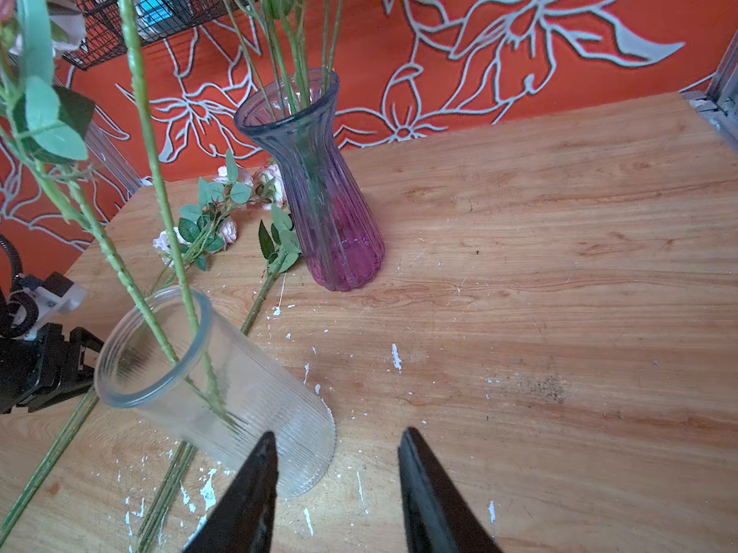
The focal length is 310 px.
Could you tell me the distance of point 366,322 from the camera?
0.372 metres

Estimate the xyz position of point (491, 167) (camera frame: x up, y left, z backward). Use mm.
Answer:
(156, -183, -486)

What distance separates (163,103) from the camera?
0.630m

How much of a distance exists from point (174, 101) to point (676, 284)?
33.52 inches

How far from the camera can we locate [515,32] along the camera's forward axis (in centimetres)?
47.6

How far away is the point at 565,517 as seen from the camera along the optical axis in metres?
0.240

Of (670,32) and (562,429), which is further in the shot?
(670,32)

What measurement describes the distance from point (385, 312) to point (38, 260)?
77.4cm

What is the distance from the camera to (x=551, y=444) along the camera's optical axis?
0.877ft

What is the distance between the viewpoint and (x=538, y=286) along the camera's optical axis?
1.154ft

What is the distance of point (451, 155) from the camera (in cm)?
52.9

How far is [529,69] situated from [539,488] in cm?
53.9

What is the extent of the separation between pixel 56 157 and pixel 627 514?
15.72 inches

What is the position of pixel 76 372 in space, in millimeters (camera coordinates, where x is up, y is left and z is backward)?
(-100, 324, -316)

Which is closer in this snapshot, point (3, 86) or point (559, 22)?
point (3, 86)

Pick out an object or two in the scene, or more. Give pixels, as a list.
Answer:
- clear vase [220,383]

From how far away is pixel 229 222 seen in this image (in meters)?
0.516

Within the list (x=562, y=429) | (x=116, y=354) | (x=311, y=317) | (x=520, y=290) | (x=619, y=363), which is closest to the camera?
(x=116, y=354)
